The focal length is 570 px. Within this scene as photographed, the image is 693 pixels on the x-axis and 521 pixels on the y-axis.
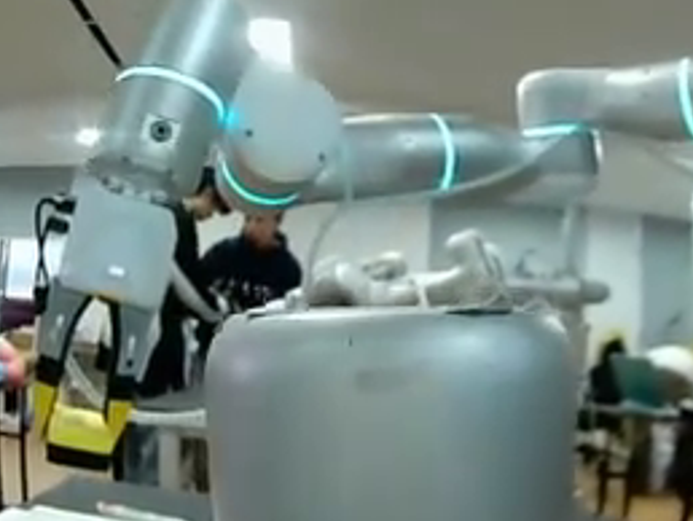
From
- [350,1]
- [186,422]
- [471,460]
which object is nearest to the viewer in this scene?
[471,460]

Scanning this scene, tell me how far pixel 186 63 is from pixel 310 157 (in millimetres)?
141

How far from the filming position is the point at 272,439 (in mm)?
67

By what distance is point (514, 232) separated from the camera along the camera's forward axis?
4556mm

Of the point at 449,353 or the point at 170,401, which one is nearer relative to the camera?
the point at 449,353

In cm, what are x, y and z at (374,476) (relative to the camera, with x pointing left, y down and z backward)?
(-0.3, 2.5, -6.3)

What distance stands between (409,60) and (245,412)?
11.444 ft

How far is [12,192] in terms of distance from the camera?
15.336 ft

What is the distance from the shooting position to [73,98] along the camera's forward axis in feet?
12.510

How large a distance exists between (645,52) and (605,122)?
2734 millimetres

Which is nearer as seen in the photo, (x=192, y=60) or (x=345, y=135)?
(x=192, y=60)

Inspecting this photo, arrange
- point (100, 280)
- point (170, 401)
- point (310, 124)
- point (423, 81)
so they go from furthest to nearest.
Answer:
1. point (423, 81)
2. point (170, 401)
3. point (310, 124)
4. point (100, 280)

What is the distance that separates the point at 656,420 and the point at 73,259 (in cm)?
205.9

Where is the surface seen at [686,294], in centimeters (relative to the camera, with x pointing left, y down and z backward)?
(-298.5, 25.3, -438.6)

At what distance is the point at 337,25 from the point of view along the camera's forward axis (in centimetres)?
297.6

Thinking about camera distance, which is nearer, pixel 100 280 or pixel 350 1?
pixel 100 280

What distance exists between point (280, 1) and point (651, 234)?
3.984m

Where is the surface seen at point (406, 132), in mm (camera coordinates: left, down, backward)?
(-63, -137, -598)

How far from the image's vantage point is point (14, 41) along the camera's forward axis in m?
2.935

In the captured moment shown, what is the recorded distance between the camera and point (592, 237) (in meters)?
4.909

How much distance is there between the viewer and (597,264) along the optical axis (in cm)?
486.5

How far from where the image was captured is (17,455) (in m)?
3.016
